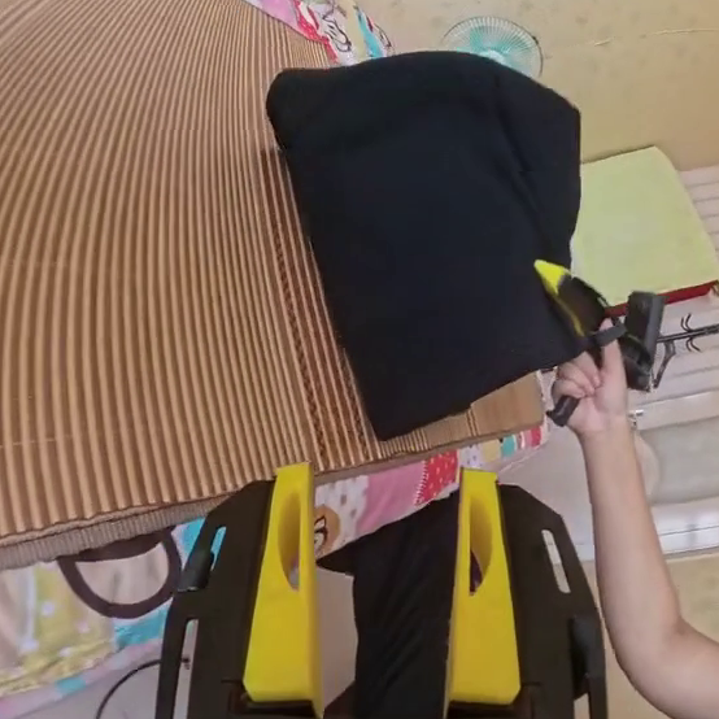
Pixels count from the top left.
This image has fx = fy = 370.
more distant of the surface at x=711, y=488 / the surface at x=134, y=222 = the surface at x=711, y=488
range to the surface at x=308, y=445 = 27.2 centimetres
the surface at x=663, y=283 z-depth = 167.0 centimetres
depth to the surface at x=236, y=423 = 23.0 centimetres
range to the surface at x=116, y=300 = 19.5 centimetres
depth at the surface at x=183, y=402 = 20.6 centimetres
